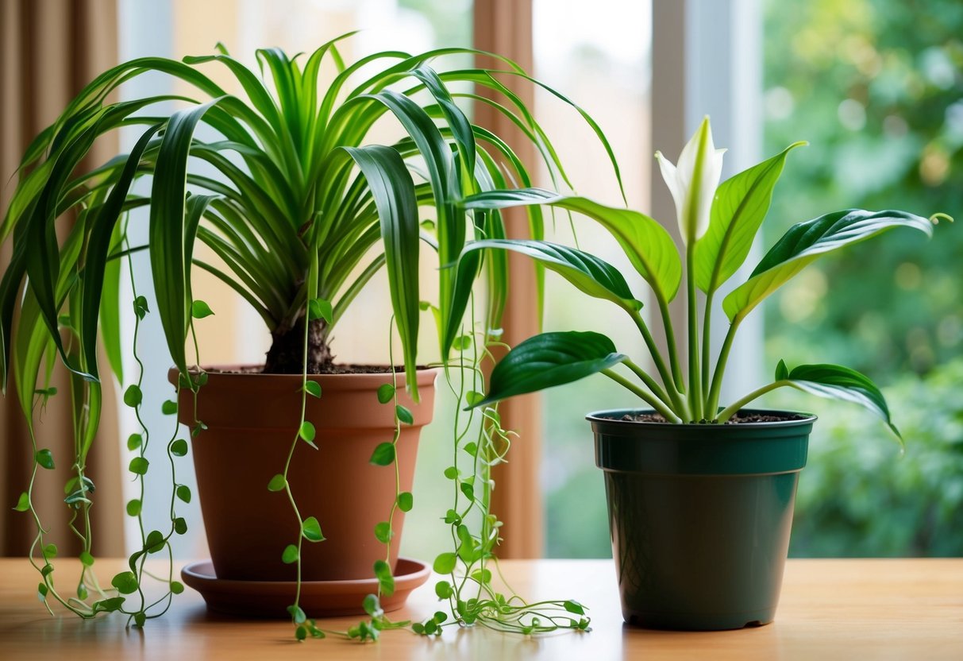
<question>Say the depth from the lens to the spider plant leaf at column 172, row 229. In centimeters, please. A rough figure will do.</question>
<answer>94 cm</answer>
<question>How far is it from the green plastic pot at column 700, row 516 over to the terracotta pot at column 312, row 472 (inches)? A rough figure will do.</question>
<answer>11 in</answer>
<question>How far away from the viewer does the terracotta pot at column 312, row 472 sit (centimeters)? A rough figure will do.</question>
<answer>106 cm</answer>
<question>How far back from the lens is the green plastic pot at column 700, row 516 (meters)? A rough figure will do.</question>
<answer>1.01 m</answer>
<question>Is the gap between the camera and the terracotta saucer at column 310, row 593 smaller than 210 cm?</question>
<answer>yes</answer>
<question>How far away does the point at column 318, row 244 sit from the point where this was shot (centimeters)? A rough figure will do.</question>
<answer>111 cm</answer>
